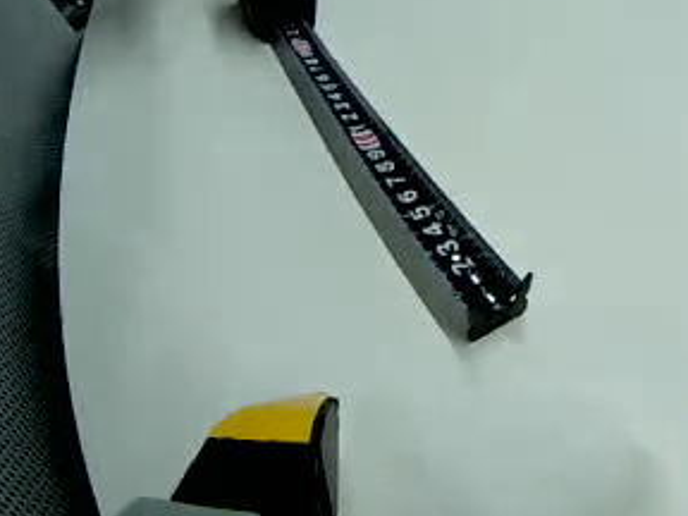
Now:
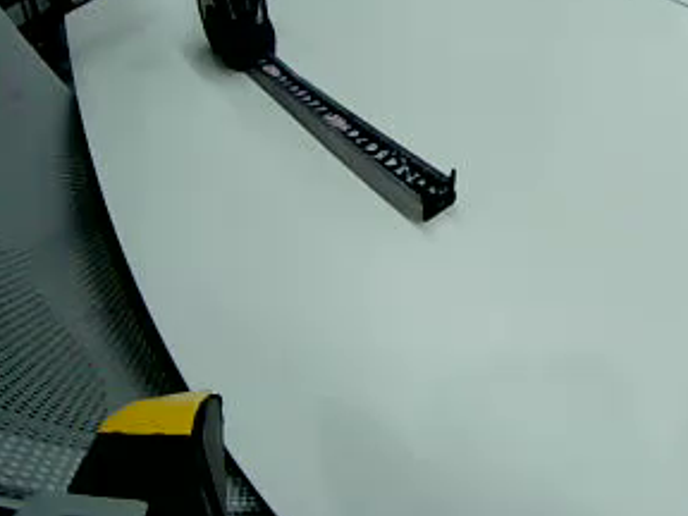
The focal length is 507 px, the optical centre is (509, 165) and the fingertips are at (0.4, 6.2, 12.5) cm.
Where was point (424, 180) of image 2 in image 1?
[479, 275]
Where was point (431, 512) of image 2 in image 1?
out of view
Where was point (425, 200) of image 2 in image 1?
[474, 313]
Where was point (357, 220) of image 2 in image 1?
[373, 304]
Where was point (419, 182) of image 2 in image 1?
[470, 278]
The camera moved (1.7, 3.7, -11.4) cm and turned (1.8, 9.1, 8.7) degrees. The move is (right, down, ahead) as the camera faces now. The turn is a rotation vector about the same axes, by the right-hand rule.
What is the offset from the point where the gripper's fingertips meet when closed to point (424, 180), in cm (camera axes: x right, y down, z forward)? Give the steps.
In image 1: (479, 275)
Lens distortion: small
Corrected for the turn = (479, 275) rotated by (-1.8, -9.1, -8.7) degrees = (415, 304)
Shift in y = 304 − 180 = 124 px
Pixels from centre = 304 − 165 = 139 px
Depth = (focal length × move down − pixels from centre × move ahead) / shift = (507 × 3.7 − 139 × (-11.4)) / 124 = (1875.9 − (-1584.6)) / 124 = 3460.5 / 124 = 27.9 cm
Right of the camera = (x − centre x) × depth / focal length = (424 − 509) × 27.9 / 507 = -4.7 cm
Down from the camera = (y − centre y) × depth / focal length = (180 − 165) × 27.9 / 507 = 0.8 cm
From the fingertips = (right, down, depth) − fingertips = (-4.7, 0.8, 27.9) − (0.4, 6.2, 12.5) = (-5.1, -5.4, 15.4) cm
Between the fingers? no
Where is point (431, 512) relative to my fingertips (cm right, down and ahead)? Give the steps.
In image 1: out of view, so can't triangulate
Estimated depth ≈ 16.3 cm
Right of the camera ≈ -3.1 cm
Down from the camera ≈ 13.6 cm
From the fingertips = (right, down, depth) − fingertips = (-3.1, 13.6, 16.3) − (0.4, 6.2, 12.5) = (-3.5, 7.4, 3.8) cm
Between the fingers? no
